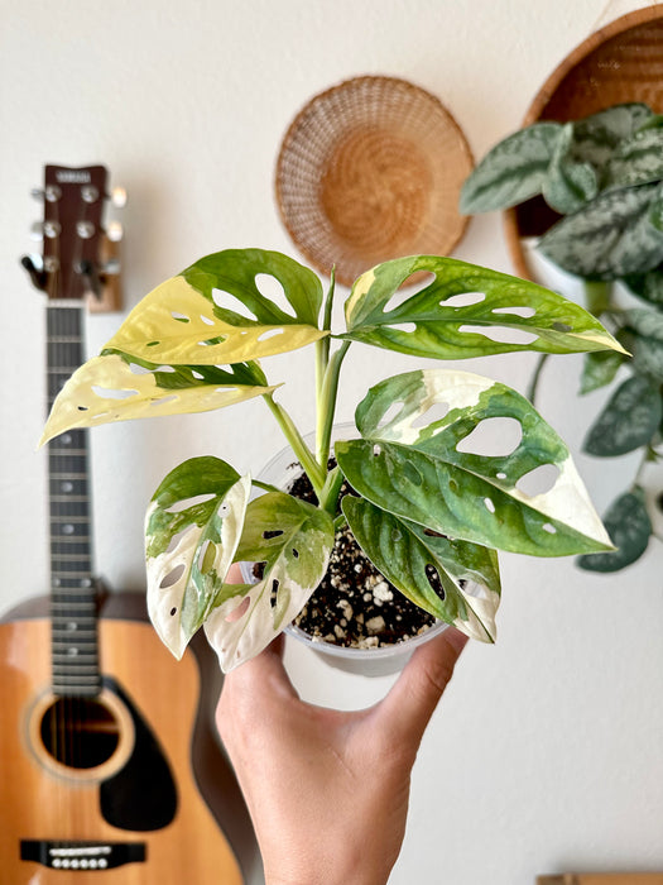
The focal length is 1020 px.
Operator: How wide is the woven rattan wall basket at (371, 176), so I know how far to open the claw? Use centimetres.
Robot: 22
Operator: Determine the length of the guitar bridge. Use centimetres.
Robot: 14
Operator: how far is it the woven rattan wall basket at (371, 176) to the guitar bridge at (82, 854)
Use centimetres.
Robot: 80
